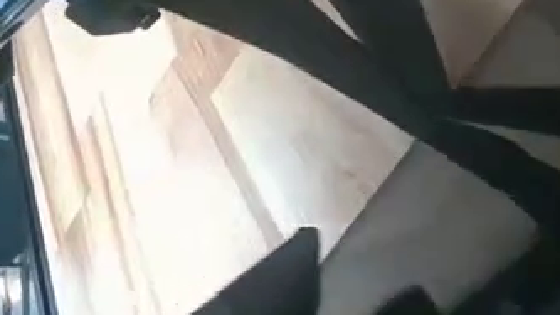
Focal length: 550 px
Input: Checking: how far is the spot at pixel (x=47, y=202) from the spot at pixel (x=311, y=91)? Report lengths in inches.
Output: 7.5
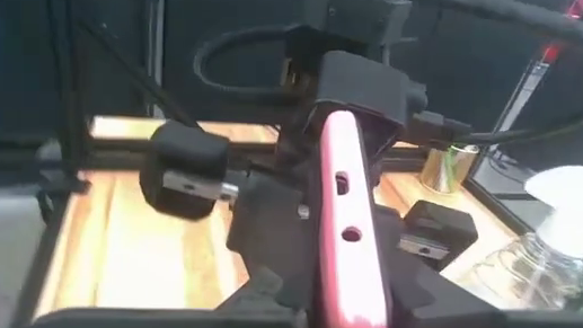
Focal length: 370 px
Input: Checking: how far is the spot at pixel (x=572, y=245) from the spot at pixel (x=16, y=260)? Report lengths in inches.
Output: 20.3
